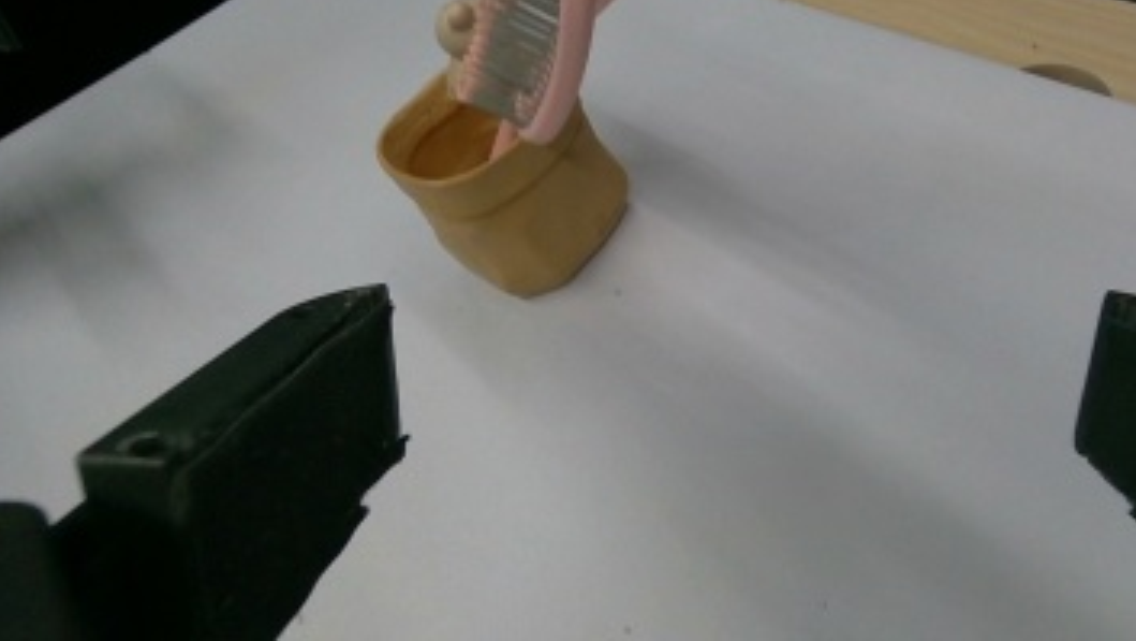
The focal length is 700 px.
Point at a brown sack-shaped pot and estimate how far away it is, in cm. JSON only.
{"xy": [522, 210], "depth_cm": 26.5}
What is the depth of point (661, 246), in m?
0.31
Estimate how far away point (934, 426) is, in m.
0.23
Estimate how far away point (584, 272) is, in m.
0.31
